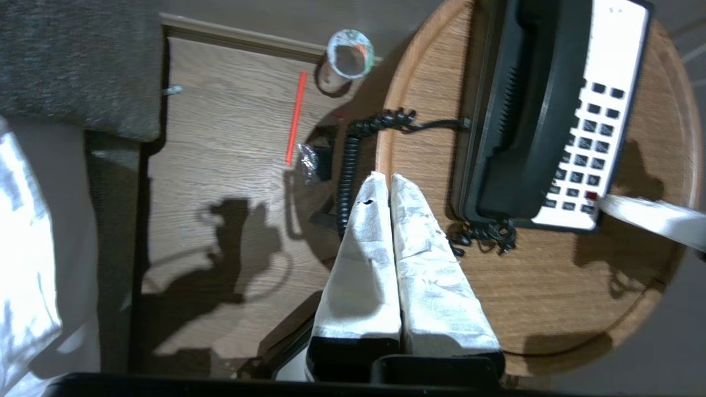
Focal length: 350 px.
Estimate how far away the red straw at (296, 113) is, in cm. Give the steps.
Actual size ~ 24.2 cm
Edges: (287, 165), (304, 71)
Size in the image = sqrt((304 - 287)**2 + (165 - 71)**2) = 96 px
Distance from the camera = focal length * actual size / size in the image = 350 * 24.2 / 96 = 88.2 cm
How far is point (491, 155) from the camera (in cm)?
28.0
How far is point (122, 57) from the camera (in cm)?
45.3
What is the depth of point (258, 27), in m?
0.753
